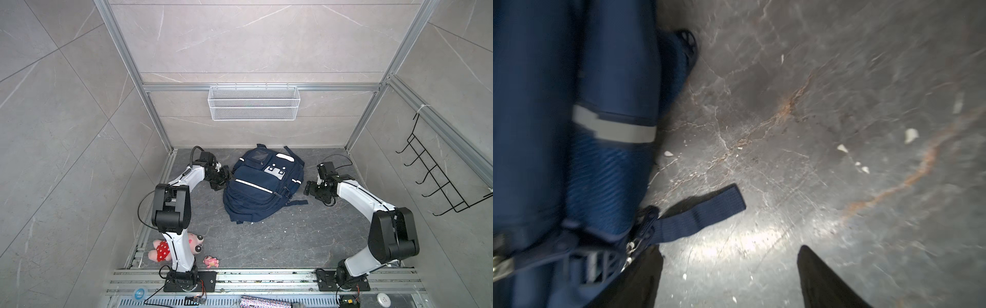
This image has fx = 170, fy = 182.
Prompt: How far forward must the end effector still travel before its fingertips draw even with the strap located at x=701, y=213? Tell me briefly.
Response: About 7.2 cm.

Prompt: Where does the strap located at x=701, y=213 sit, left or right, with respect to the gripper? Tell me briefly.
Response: That's left.

